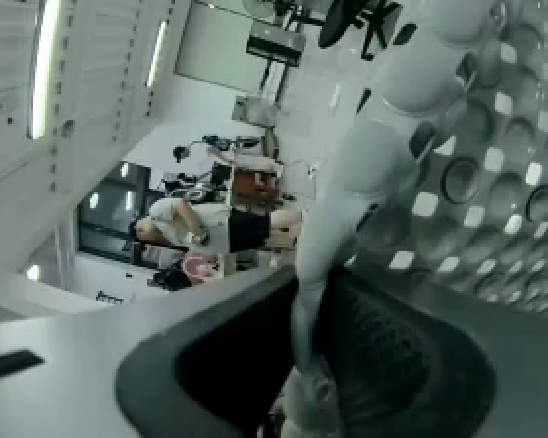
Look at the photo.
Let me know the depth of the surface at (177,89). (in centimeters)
Around 567.4cm
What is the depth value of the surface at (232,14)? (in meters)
Around 4.982m
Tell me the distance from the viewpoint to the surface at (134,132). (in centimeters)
Around 545.7cm
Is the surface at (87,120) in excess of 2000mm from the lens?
Yes
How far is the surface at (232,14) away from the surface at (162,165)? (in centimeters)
Around 361.9cm
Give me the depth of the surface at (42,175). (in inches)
Around 116.7in
